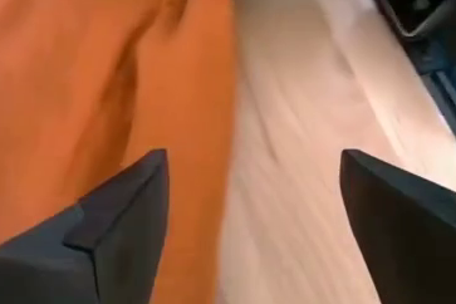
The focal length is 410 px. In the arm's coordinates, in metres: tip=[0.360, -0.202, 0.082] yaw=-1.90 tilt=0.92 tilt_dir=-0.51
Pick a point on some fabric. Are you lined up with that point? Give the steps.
Fabric: at (59, 74)
Spot straight below the gripper: (201, 245)
Gap right in the image ≈ -0.075 m
Gap up in the image ≈ 0.082 m
Image right, in the arm's axes = (cos(yaw), sin(yaw)) = (cos(-1.90), sin(-1.90)) = (-0.323, -0.946)
Image up, in the arm's axes = (-sin(yaw), cos(yaw)) = (0.946, -0.323)
Move = gap right × image right + gap up × image up = -0.075 × (-0.323, -0.946) + 0.082 × (0.946, -0.323) = (0.102, 0.044) m
Target = tip + move = (0.360, -0.202) + (0.102, 0.044) = (0.462, -0.158) m
Distance to move = √(0.102² + 0.044²) = 0.111 m
Lined up (within 0.02 m)? 0.111 ≥ 0.02, so no
